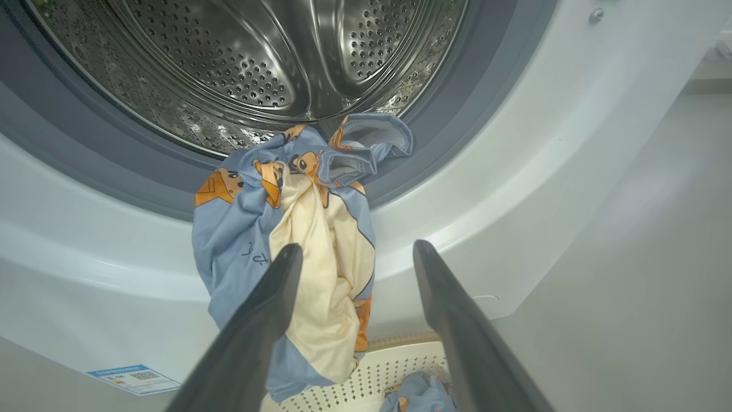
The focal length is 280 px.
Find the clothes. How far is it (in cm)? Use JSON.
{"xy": [240, 240], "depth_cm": 18.4}
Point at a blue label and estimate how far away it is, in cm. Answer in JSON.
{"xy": [134, 377], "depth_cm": 31.3}
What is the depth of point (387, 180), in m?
0.213
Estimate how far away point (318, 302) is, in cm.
19.1
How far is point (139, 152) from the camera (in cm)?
19.2
